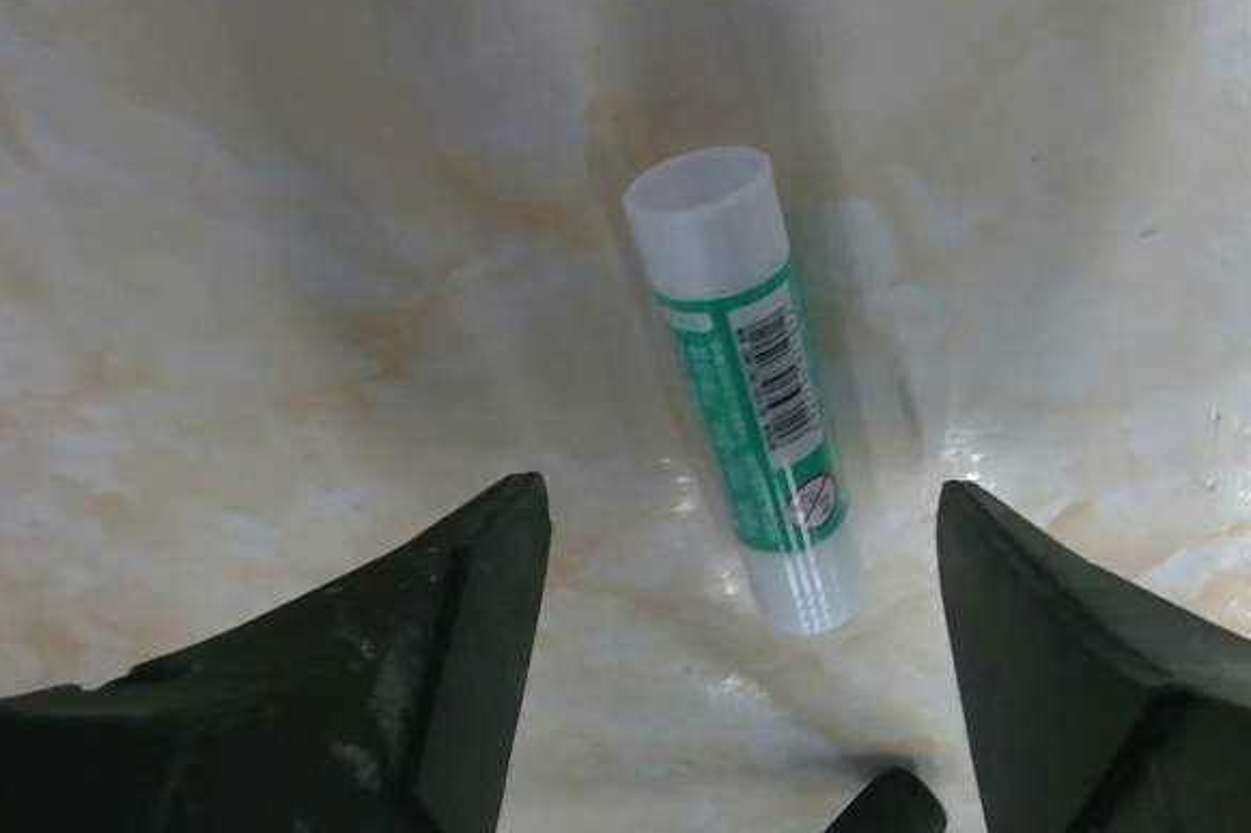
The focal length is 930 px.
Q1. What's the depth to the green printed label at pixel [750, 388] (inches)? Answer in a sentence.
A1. From the viewpoint of this photo, the green printed label at pixel [750, 388] is 5.0 inches away.

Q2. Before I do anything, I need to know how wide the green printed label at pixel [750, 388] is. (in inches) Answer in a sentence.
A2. From the image, the width of the green printed label at pixel [750, 388] is estimated at 0.7 inches.

